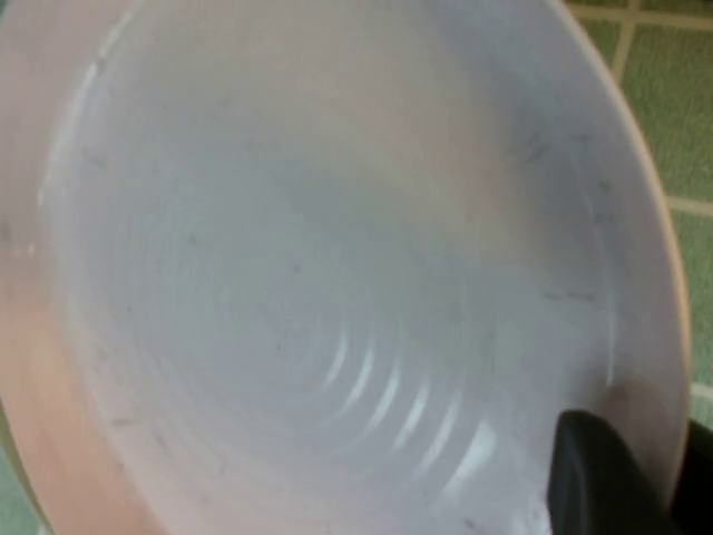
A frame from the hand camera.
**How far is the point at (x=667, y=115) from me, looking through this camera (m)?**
The point at (x=667, y=115) sits about 0.172 m away.

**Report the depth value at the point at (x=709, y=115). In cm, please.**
16.9 cm from the camera.

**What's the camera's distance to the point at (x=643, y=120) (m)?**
Estimated at 0.174 m.

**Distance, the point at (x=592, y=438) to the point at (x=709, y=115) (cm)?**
10.7 cm

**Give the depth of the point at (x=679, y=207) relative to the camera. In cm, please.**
Its depth is about 17.2 cm.

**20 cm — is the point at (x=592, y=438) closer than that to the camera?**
Yes.

